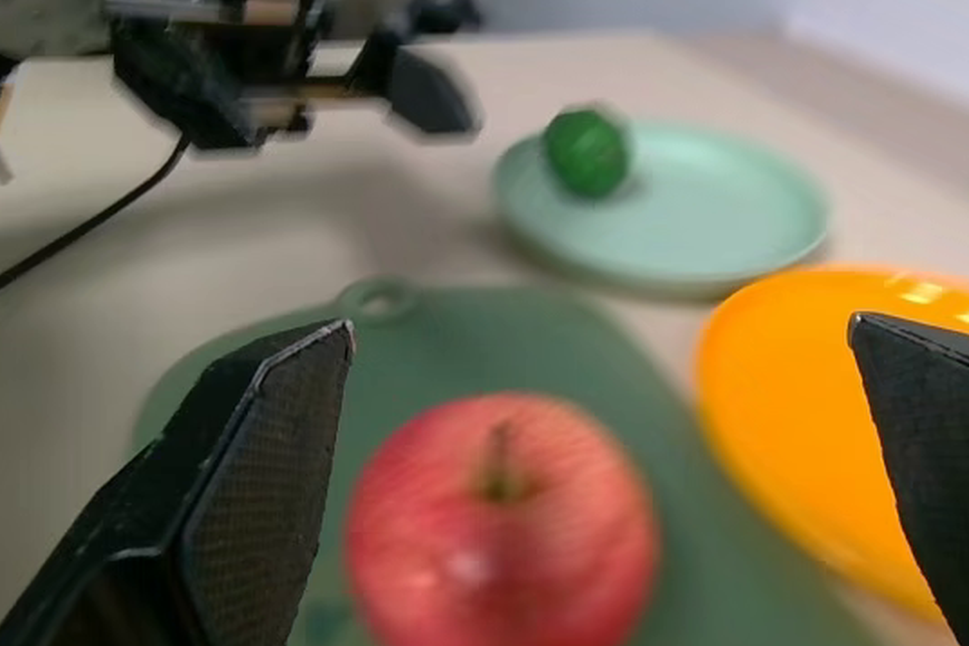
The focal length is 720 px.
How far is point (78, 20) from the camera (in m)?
0.277
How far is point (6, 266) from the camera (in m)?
0.358
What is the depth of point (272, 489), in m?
0.072
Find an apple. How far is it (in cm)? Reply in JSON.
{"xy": [503, 534], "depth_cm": 16.4}
